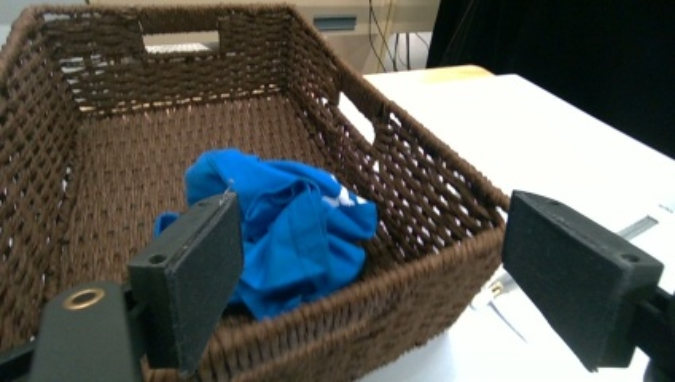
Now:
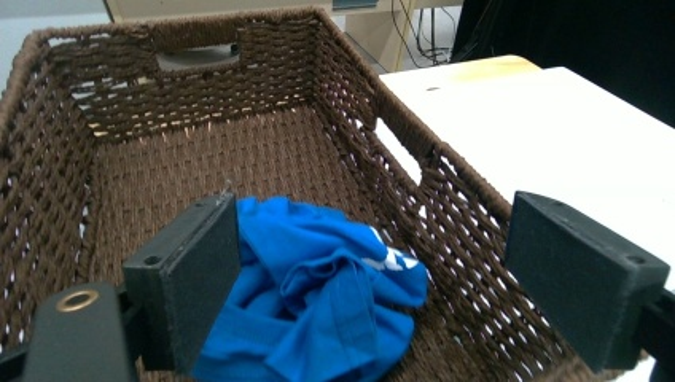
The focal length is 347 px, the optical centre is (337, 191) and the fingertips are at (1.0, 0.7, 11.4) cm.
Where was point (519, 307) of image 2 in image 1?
[449, 226]
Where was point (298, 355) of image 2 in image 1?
[260, 267]
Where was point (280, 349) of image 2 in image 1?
[245, 263]
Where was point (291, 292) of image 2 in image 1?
[255, 217]
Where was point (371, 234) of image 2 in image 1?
[328, 175]
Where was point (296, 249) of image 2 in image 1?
[261, 180]
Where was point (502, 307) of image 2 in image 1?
[438, 232]
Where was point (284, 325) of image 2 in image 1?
[248, 245]
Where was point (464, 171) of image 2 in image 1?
[405, 120]
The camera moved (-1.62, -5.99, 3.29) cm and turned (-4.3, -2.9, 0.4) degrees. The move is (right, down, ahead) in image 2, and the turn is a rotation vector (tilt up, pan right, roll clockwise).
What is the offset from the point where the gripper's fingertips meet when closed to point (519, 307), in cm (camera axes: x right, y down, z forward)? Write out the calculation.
In image 1: (449, 226)
Lens distortion: small
With the camera's turn undone = (449, 226) rotated by (4.3, 2.9, -0.4) degrees = (468, 199)
Disparity in y = 199 - 307 = -108 px
Pixels from centre = 199 - 191 = 8 px
Depth = (focal length · move down - pixels from centre · move ahead) / disparity = (347 · (-5.99) - 8 · 3.29) / (-108) = (-2078.53 - 26.32) / (-108) = -2104.85 / (-108) = 19.5 cm
Right of the camera = (x - centre x) · depth / focal length = (519 - 337) · 19.5 / 347 = 10.2 cm
Down from the camera = (y - centre y) · depth / focal length = (307 - 191) · 19.5 / 347 = 6.5 cm
Offset = (right, down, depth) - fingertips = (10.2, 6.5, 19.5) - (1.0, 0.7, 11.4) = (9.2, 5.8, 8.1) cm
Would the fingertips close on that exact spot? no
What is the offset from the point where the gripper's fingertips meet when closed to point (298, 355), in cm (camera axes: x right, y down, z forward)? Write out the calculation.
In image 1: (260, 267)
Lens distortion: small
With the camera's turn undone = (260, 267) rotated by (4.3, 2.9, -0.4) degrees = (280, 240)
Disparity in y = 240 - 355 = -115 px
Pixels from centre = 240 - 191 = 49 px
Depth = (focal length · move down - pixels from centre · move ahead) / disparity = (347 · (-5.99) - 49 · 3.29) / (-115) = (-2078.53 - 161.21) / (-115) = -2239.74 / (-115) = 19.5 cm
Right of the camera = (x - centre x) · depth / focal length = (298 - 337) · 19.5 / 347 = -2.2 cm
Down from the camera = (y - centre y) · depth / focal length = (355 - 191) · 19.5 / 347 = 9.2 cm
Offset = (right, down, depth) - fingertips = (-2.2, 9.2, 19.5) - (1.0, 0.7, 11.4) = (-3.2, 8.5, 8.1) cm
Would the fingertips close on that exact spot? no
